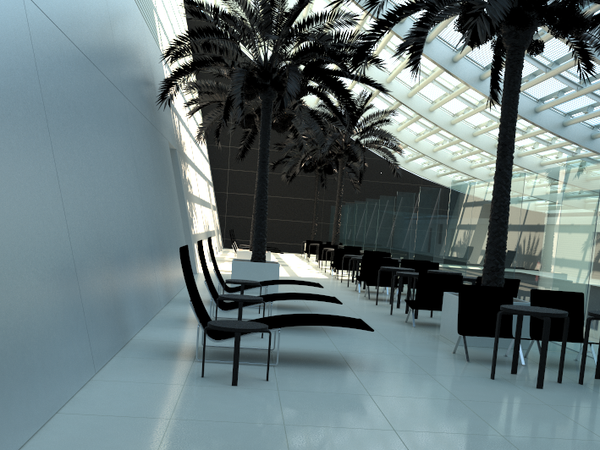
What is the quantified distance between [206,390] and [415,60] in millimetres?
5074

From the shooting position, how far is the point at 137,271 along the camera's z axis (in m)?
9.83

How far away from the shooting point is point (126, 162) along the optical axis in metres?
10.6

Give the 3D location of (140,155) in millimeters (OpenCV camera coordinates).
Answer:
(-2584, -1108, 12276)

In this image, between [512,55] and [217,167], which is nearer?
[512,55]

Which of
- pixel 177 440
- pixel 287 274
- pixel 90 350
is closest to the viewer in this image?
pixel 177 440

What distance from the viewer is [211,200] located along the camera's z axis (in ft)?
117

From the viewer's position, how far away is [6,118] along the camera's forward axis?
5.32 metres

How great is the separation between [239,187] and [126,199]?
30.6 m

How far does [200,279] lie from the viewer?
18.0m

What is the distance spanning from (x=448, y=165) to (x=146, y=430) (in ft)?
102

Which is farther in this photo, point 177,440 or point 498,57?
point 498,57

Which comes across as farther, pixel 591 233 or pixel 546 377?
pixel 591 233

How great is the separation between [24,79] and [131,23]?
8688 millimetres

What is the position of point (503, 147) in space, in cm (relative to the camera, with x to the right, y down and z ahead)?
(282, -105, 1046)

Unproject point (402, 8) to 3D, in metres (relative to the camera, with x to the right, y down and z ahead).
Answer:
(1.48, -3.08, 11.16)

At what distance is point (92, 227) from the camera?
7505mm

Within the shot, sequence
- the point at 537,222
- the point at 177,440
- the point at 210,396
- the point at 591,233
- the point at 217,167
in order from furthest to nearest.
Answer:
the point at 217,167
the point at 537,222
the point at 591,233
the point at 210,396
the point at 177,440

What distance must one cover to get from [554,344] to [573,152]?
17.3m

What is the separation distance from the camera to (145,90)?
14.6 m

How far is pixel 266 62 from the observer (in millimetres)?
15770

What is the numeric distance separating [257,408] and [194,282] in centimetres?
279

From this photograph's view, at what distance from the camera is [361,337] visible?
396 inches
